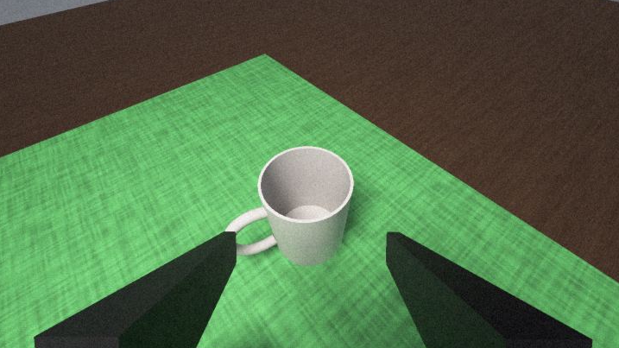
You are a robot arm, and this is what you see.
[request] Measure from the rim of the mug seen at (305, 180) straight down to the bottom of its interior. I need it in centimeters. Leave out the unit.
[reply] 9
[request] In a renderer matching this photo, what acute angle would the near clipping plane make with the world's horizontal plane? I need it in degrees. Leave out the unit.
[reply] 39
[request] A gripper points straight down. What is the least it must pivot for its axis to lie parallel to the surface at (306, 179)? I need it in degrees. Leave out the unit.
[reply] 2
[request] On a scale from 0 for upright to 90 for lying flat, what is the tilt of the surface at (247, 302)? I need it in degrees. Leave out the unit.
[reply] 90
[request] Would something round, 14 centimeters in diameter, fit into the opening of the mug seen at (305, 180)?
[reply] Nope
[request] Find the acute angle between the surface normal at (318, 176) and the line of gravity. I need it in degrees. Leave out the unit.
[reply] 88
